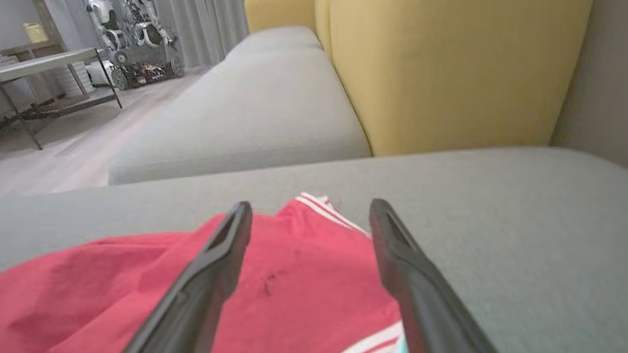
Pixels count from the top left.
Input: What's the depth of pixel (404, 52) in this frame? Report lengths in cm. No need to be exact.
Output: 46 centimeters
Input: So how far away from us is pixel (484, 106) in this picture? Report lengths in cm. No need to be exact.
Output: 48 centimeters
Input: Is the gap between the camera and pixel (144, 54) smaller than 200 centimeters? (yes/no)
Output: no
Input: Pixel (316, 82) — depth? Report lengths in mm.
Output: 869 millimeters
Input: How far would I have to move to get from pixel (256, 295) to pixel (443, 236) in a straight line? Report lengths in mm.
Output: 177 millimeters
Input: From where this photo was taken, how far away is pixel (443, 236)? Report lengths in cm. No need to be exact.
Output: 27 centimeters
